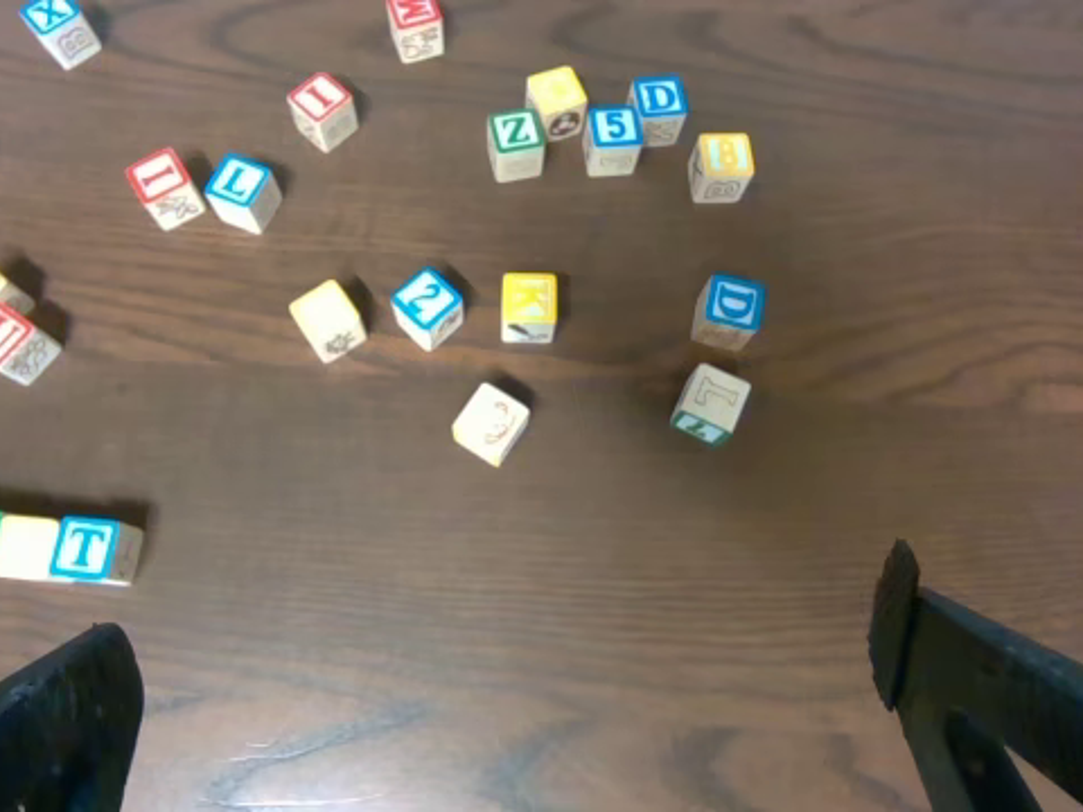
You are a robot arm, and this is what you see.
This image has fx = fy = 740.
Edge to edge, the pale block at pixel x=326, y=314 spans 3 cm.
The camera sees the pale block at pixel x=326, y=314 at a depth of 41 cm.
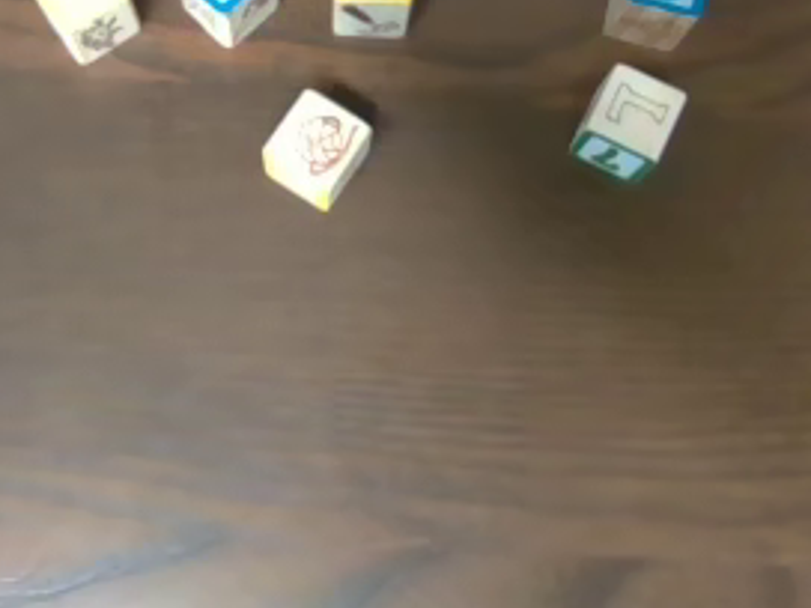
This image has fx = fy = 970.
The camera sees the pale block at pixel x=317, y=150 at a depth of 36 cm.
